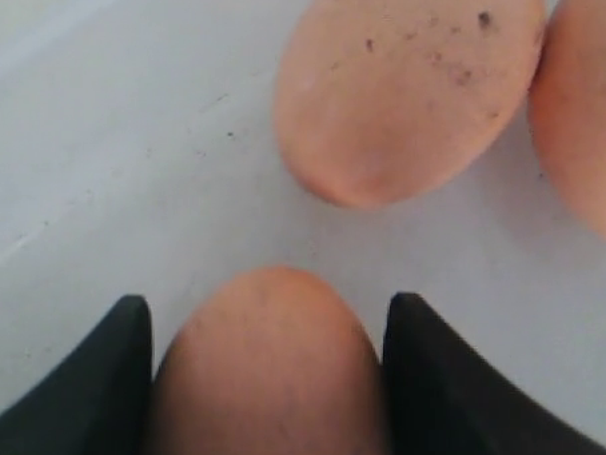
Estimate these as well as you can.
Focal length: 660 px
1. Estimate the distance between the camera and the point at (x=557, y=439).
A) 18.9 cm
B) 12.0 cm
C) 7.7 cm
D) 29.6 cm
C
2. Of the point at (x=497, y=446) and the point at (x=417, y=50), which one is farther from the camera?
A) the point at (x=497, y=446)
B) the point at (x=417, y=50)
B
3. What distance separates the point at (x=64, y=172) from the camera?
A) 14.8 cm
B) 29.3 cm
A
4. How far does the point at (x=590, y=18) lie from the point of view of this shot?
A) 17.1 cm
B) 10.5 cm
B
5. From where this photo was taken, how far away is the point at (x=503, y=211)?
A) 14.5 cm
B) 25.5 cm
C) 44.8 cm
A
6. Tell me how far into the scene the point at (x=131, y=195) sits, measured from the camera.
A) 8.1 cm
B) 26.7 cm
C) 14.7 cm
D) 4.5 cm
C
